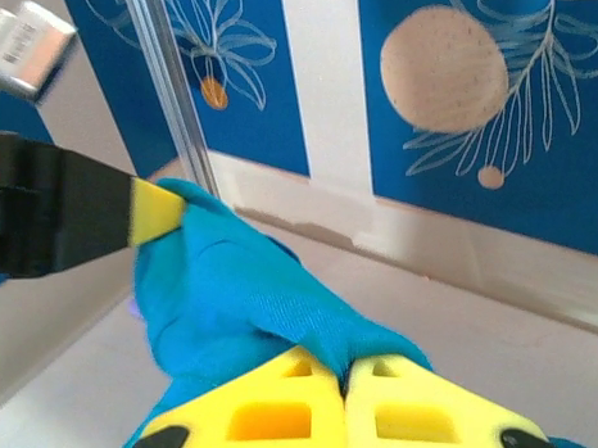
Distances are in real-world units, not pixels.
Prompt: How far apart, point to point, are point (173, 200) and point (225, 198)?
Response: It comes to 0.808m.

Prompt: Which is closest to the camera between point (40, 212) and point (18, 285)?
Response: Point (40, 212) is closer.

Prompt: Which of the two, point (57, 426) or point (1, 248), is further from the camera?
Response: Point (57, 426) is further away.

Prompt: Is it the case that point (558, 48) lies farther from the camera than point (173, 200)? (yes/no)
Response: yes

